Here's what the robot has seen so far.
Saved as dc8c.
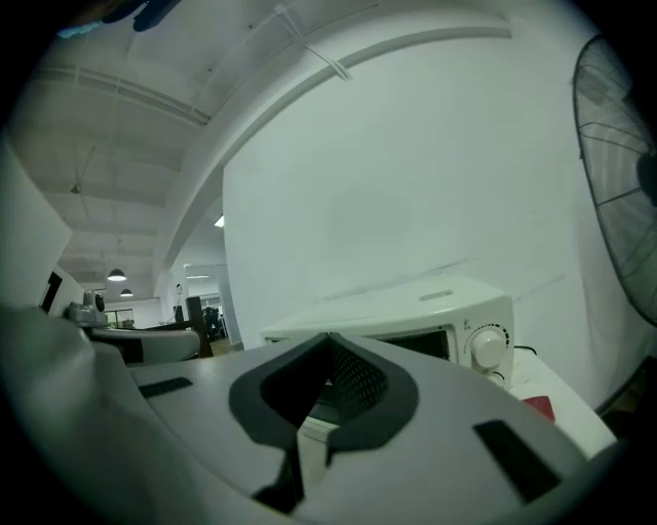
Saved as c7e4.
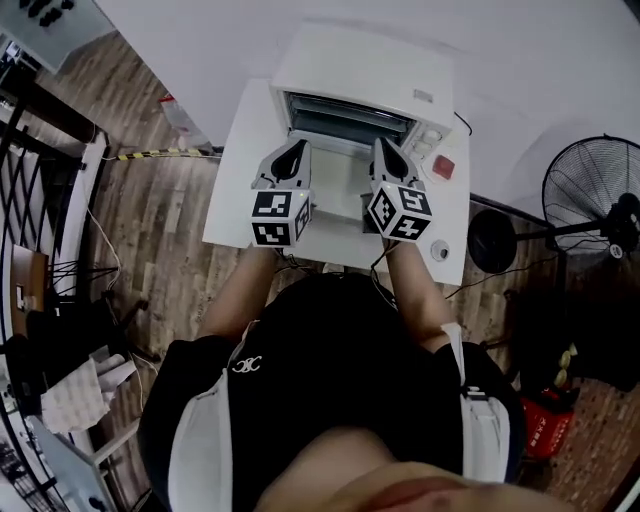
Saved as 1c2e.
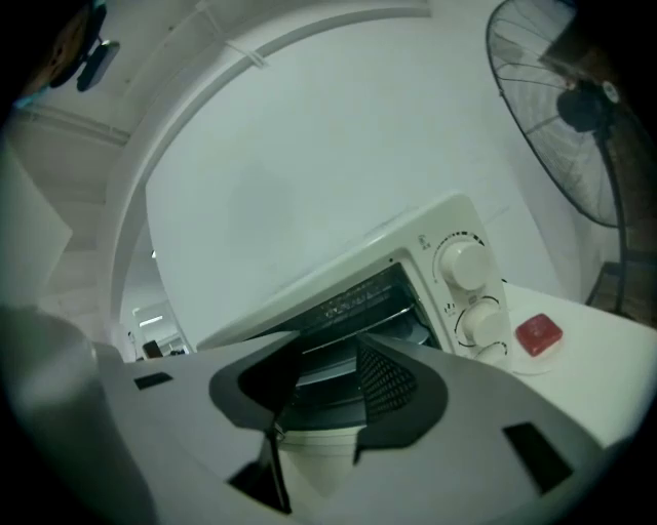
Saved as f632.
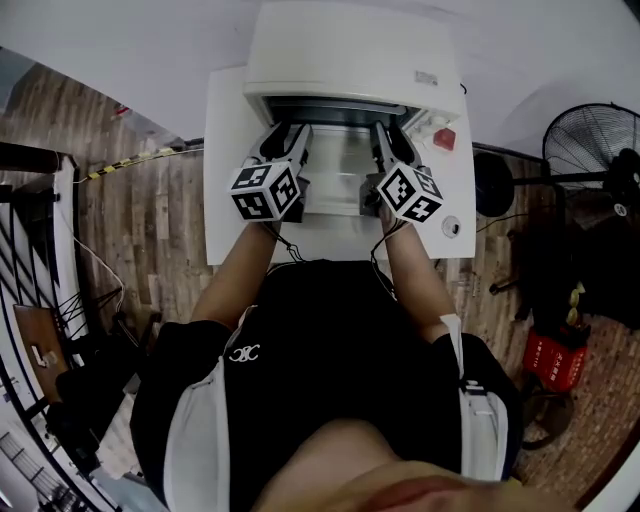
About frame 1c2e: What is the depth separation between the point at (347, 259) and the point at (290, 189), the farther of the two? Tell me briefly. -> I'd say 287 millimeters.
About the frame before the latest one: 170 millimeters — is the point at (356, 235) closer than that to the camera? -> no
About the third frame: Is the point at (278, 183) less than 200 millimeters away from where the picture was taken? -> no
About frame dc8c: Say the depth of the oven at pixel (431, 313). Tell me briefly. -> That's 149 millimeters.
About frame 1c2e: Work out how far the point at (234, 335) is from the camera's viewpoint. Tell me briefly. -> It's roughly 168 millimeters from the lens.
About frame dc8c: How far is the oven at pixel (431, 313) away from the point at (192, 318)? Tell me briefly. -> I get 2097 millimeters.
